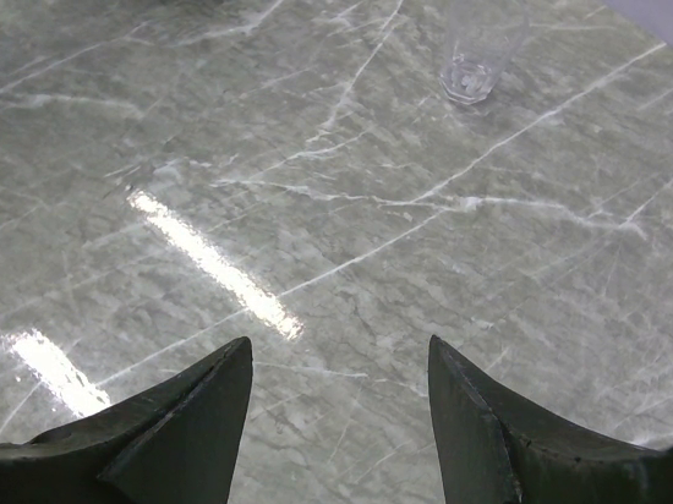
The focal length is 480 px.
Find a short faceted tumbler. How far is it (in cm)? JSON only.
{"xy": [487, 29], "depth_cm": 45.9}
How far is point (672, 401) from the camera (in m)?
0.36
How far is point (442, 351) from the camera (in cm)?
13.0
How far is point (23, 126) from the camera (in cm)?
40.5
